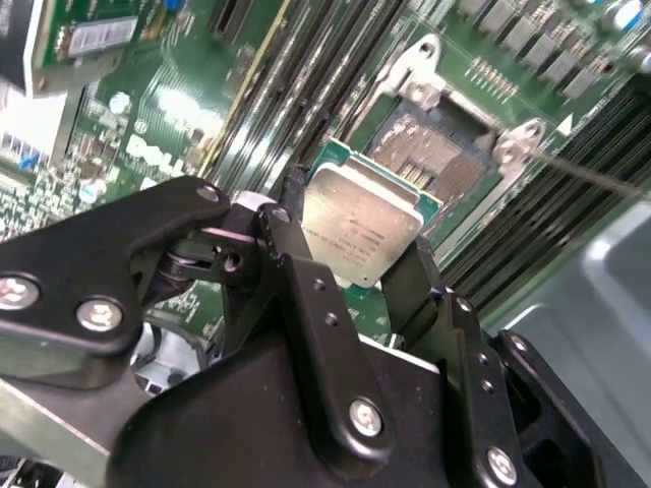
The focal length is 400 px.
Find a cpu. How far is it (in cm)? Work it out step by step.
Position in the image: (362, 229)
Opposite edges: (306, 188), (406, 248)
Size in the image = √((406 - 306)² + (248 - 188)²) = 117 px
Physical size ≈ 4.3 cm
Depth = focal length × physical size / size in the image = 400 × 4.3 / 117 = 14.7 cm
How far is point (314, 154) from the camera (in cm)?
17.1
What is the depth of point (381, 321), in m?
0.22
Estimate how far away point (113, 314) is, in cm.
6.3
